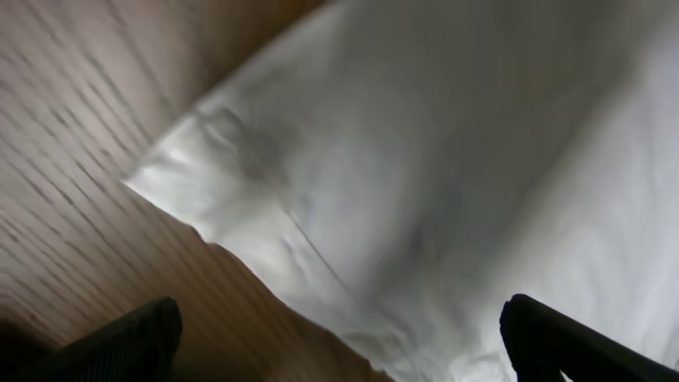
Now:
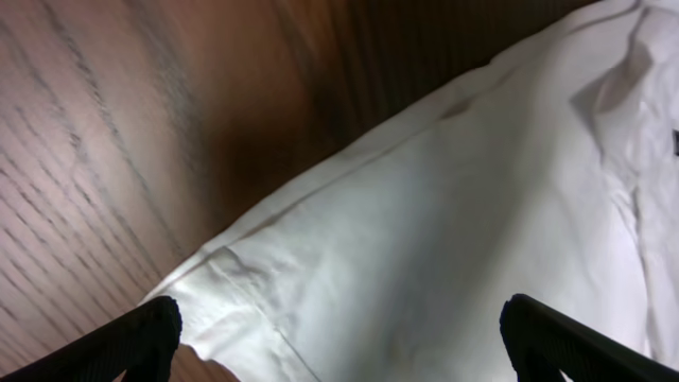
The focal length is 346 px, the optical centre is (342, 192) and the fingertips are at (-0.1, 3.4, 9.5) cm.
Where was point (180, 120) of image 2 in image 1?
out of view
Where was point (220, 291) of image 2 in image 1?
[220, 161]
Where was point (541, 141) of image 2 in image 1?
out of view
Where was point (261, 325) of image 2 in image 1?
[269, 205]
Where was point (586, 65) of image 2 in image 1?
out of view
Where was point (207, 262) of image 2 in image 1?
[203, 125]
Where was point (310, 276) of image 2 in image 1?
[324, 151]
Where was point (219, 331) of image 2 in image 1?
[221, 210]
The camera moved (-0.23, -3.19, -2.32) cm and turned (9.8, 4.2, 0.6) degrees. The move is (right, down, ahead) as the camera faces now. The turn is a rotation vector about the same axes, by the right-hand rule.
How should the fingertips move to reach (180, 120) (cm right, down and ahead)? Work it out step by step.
Same point in image 1: out of view, so can't triangulate
Depth by eye ≈ 12.4 cm
Right of the camera = (x − centre x) × depth / focal length = (180 − 342) × 12.4 / 346 = -5.8 cm
Down from the camera = (y − centre y) × depth / focal length = (120 − 192) × 12.4 / 346 = -2.6 cm
From the fingertips = (right, down, depth) − fingertips = (-5.8, -2.6, 12.4) − (-0.1, 3.4, 9.5) = (-5.7, -6.0, 2.9) cm
If I closed now, would that point be between the fingertips? no
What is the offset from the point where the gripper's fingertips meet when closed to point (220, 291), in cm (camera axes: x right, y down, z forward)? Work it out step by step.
Same point in image 1: (220, 161)
Lens distortion: small
With the camera's turn undone = (220, 161) rotated by (-9.8, -4.2, -0.6) degrees = (191, 222)
Parallax in y = 222 − 291 = -69 px
Pixels from centre = 222 − 192 = 30 px
Depth = (focal length × move down − pixels from centre × move ahead) / parallax = (346 × (-3.19) − 30 × (-2.32)) / (-69) = (-1103.74 − (-69.6)) / (-69) = -1034.14 / (-69) = 15.0 cm
Right of the camera = (x − centre x) × depth / focal length = (220 − 342) × 15.0 / 346 = -5.3 cm
Down from the camera = (y − centre y) × depth / focal length = (291 − 192) × 15.0 / 346 = 4.3 cm
From the fingertips = (right, down, depth) − fingertips = (-5.3, 4.3, 15.0) − (-0.1, 3.4, 9.5) = (-5.2, 0.9, 5.5) cm
If I closed now, would that point be between the fingertips? no
